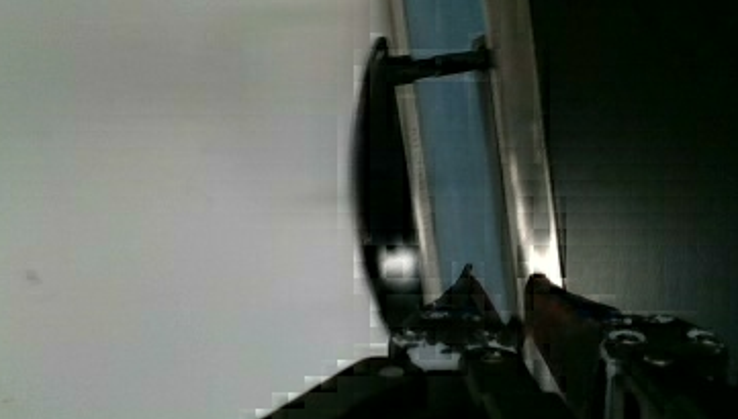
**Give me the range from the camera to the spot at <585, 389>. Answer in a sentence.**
The camera sees the spot at <585, 389> at a depth of 4.9 in.

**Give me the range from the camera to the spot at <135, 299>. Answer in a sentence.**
The camera sees the spot at <135, 299> at a depth of 17.3 in.

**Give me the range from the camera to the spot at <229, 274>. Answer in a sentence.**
The camera sees the spot at <229, 274> at a depth of 17.1 in.

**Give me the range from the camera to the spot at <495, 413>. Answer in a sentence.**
The camera sees the spot at <495, 413> at a depth of 3.4 in.

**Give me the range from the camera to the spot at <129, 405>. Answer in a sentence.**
The camera sees the spot at <129, 405> at a depth of 17.4 in.

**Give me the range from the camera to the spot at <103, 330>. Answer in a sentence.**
The camera sees the spot at <103, 330> at a depth of 17.4 in.

